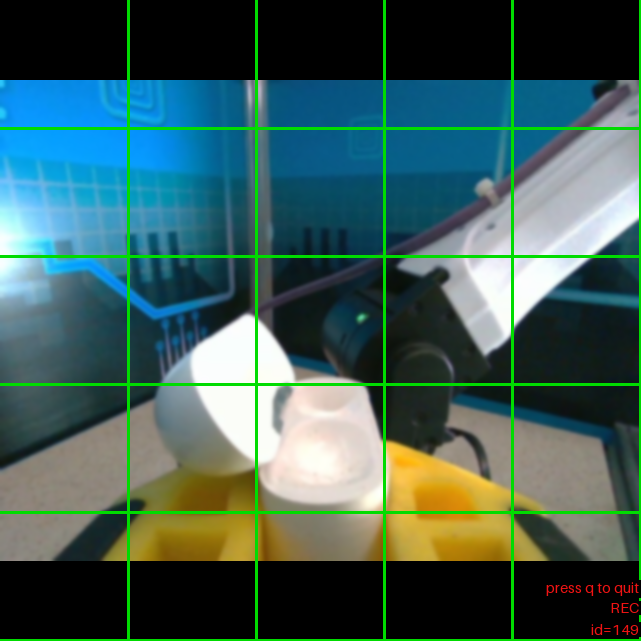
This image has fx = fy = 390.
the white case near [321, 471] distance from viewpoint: 2.5 inches
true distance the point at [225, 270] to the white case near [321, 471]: 33.0 inches
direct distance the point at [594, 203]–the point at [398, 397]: 5.6 inches
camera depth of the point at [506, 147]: 25.0 inches
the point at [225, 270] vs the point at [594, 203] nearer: the point at [594, 203]
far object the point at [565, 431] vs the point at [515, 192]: the point at [565, 431]
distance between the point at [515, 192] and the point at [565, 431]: 22.1 inches
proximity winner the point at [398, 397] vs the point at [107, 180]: the point at [398, 397]
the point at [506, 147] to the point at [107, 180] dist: 25.4 inches
